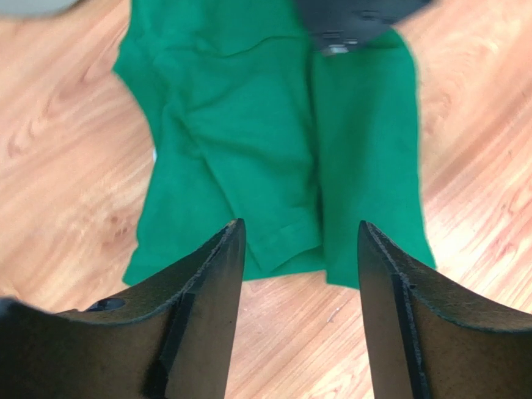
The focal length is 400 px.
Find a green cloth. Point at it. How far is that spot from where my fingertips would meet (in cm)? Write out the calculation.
Where the fingertips would meet: at (301, 233), depth ≈ 14.9 cm
Green cloth: at (283, 123), depth ≈ 28.9 cm
Ahead = object depth - fingertip depth = 28.9 - 14.9 = 14.0 cm
Right of the fingertips ≈ -1.4 cm
Down from the fingertips ≈ -6.2 cm
Distance = √(ahead² + right² + down²) = √(14.0² + (-1.4)² + (-6.2)²) = 15.4 cm
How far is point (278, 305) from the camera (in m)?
0.283
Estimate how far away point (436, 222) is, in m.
0.290
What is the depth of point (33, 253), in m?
0.287
